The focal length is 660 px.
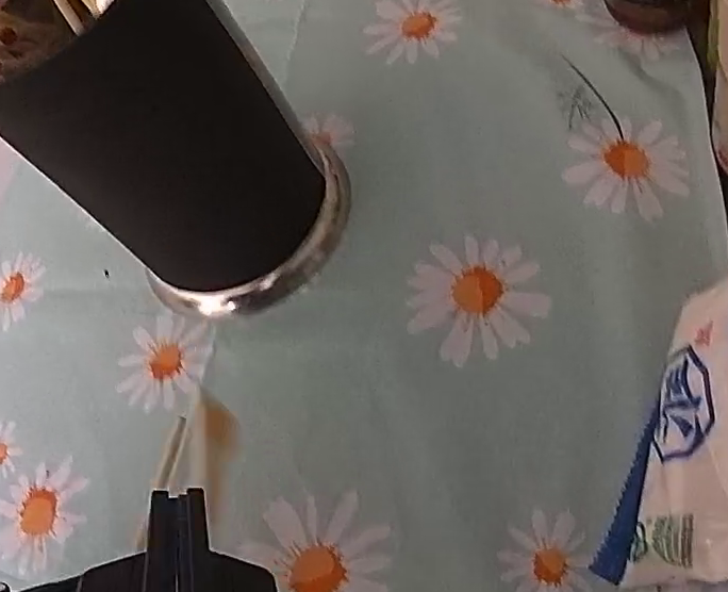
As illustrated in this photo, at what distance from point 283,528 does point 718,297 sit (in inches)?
7.46

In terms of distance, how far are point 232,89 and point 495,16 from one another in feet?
0.64

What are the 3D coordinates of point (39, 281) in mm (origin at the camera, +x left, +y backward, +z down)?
(202, -375, -11)

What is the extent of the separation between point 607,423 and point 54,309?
0.31 metres

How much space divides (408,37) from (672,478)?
0.28 metres

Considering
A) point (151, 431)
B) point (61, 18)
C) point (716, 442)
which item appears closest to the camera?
point (716, 442)

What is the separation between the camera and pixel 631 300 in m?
0.26

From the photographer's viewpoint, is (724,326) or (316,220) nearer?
(724,326)

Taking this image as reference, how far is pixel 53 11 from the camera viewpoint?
25.1cm

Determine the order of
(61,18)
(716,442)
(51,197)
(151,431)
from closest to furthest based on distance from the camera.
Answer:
(716,442), (61,18), (151,431), (51,197)

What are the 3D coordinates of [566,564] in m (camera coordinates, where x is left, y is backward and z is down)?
(-0.079, -0.217, 0.093)

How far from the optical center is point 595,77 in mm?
315

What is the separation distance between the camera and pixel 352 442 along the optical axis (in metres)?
0.27

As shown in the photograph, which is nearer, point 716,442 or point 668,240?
point 716,442

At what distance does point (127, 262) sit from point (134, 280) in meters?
0.02

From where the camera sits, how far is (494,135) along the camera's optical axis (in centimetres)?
31.8

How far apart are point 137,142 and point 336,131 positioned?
0.15 meters

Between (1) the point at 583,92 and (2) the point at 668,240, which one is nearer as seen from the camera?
(2) the point at 668,240

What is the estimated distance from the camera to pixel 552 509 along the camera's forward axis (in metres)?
0.23

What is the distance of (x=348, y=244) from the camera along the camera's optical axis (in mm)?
314

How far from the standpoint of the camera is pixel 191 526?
103mm

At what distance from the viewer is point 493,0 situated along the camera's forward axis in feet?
1.20

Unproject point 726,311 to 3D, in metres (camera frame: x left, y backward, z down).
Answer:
(-0.121, -0.191, 0.002)
